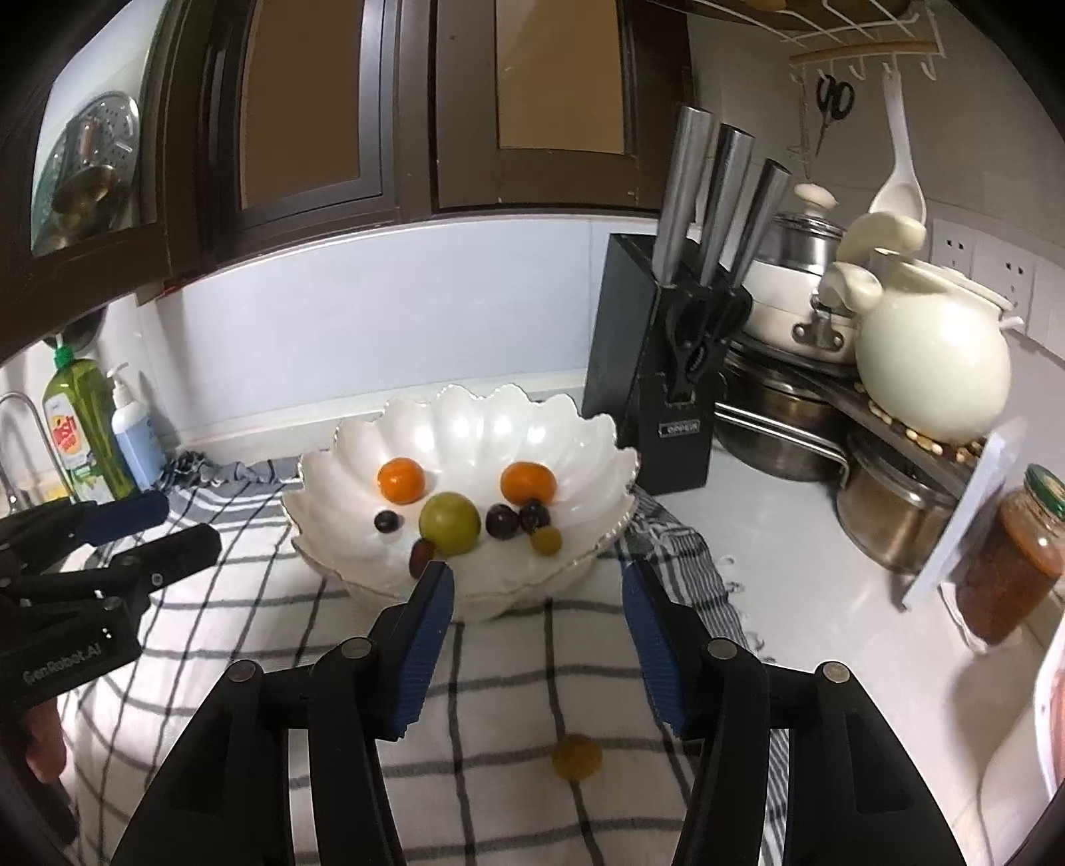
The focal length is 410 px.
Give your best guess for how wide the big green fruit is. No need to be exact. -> The big green fruit: about 0.05m.
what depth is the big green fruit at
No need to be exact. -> Estimated at 0.29m.
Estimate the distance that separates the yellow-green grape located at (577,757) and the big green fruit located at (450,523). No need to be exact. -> My estimate is 0.18m.
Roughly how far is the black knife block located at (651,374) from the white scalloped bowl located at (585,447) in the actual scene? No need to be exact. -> Just about 0.09m.
